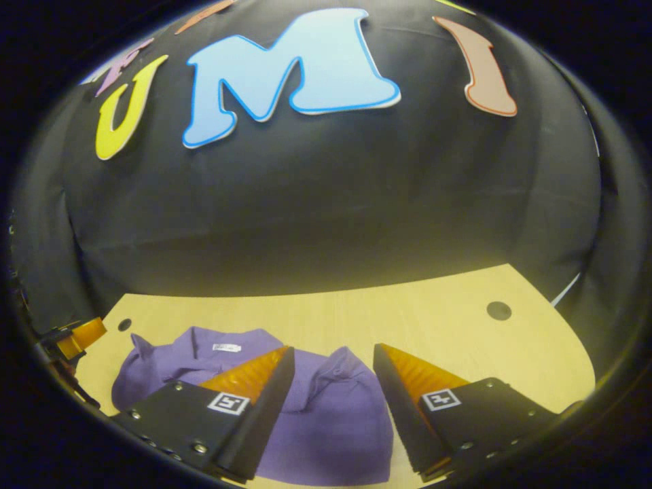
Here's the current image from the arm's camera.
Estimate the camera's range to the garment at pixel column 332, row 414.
17.8 centimetres
